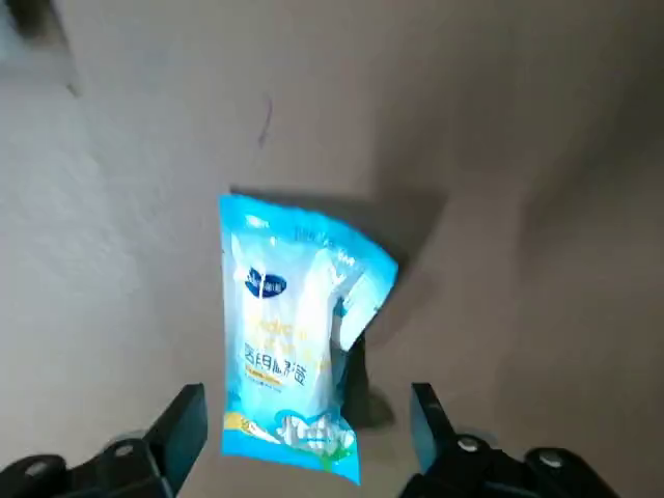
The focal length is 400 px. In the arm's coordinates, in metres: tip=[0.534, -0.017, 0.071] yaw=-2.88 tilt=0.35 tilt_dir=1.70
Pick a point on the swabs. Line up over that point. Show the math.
Swabs: at (297, 332)
Where the gripper would land: (321, 313)
Offset right in the picture ≈ -0.013 m
Offset up in the picture ≈ -0.013 m
Picture right, in the arm's axes = (cos(yaw), sin(yaw)) = (cos(-2.88), sin(-2.88)) = (-0.966, -0.259)
Picture up, in the arm's axes = (-sin(yaw), cos(yaw)) = (0.259, -0.966)
Move = offset right × picture right + offset up × picture up = -0.013 × (-0.966, -0.259) + (-0.013) × (0.259, -0.966) = (0.009, 0.016) m
Goal = tip + move = (0.534, -0.017) + (0.009, 0.016) = (0.543, -0.001) m
Distance to move = √(0.009² + 0.016²) = 0.018 m
Lined up before the move (within 0.02 m)? 0.018 < 0.02, so yes
